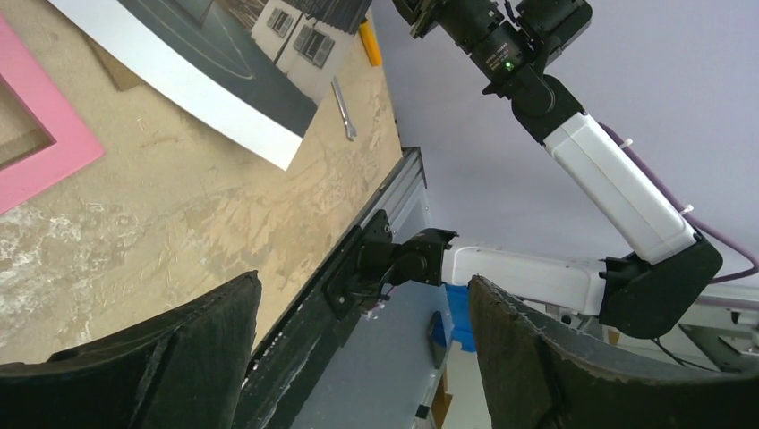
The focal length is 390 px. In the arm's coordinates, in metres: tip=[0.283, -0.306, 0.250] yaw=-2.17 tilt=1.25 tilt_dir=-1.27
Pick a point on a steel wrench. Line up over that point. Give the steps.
Steel wrench: at (352, 134)
Where the gripper would land: (63, 251)
Offset right in the picture ≈ 0.352 m
Offset up in the picture ≈ 0.148 m
Picture right, in the arm's axes = (cos(yaw), sin(yaw)) = (cos(-2.17), sin(-2.17)) = (-0.564, -0.826)
Picture up, in the arm's axes = (-sin(yaw), cos(yaw)) = (0.826, -0.564)
Move = offset right × picture right + offset up × picture up = 0.352 × (-0.564, -0.826) + 0.148 × (0.826, -0.564) = (-0.076, -0.374) m
Target = tip + move = (0.283, -0.306) + (-0.076, -0.374) = (0.207, -0.680) m
Distance to move = √((-0.076)² + (-0.374)²) = 0.382 m
Lined up to begin with (within 0.02 m)? 0.382 ≥ 0.02, so no
